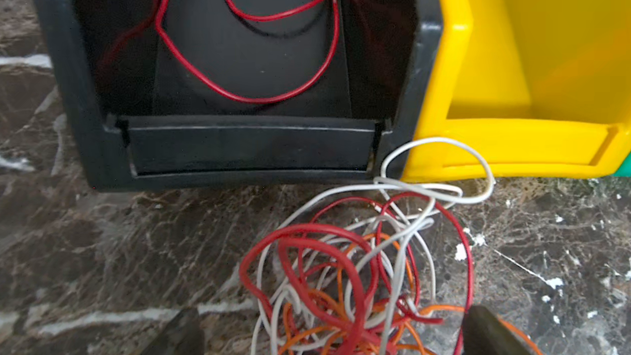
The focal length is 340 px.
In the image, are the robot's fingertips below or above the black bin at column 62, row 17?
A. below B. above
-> A.
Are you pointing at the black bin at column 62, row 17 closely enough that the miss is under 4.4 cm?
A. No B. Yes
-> A.
